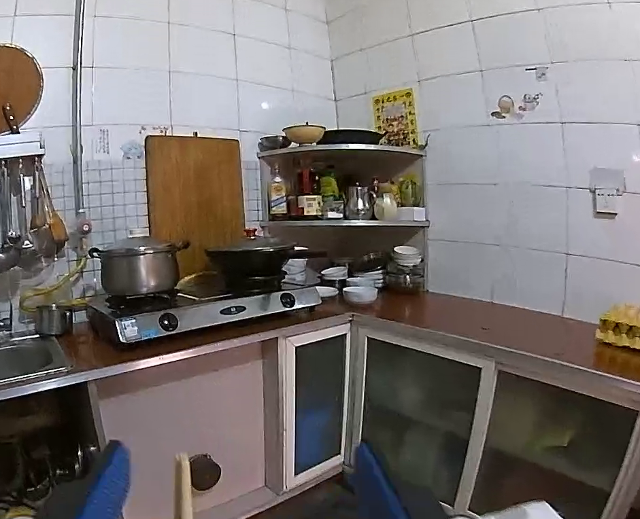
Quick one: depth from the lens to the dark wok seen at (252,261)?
around 1.37 meters
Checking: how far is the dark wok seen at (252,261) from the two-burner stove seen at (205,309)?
around 0.28 meters
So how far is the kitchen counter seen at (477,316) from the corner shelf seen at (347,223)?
around 0.64 meters
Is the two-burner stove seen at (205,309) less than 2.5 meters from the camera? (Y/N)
Y
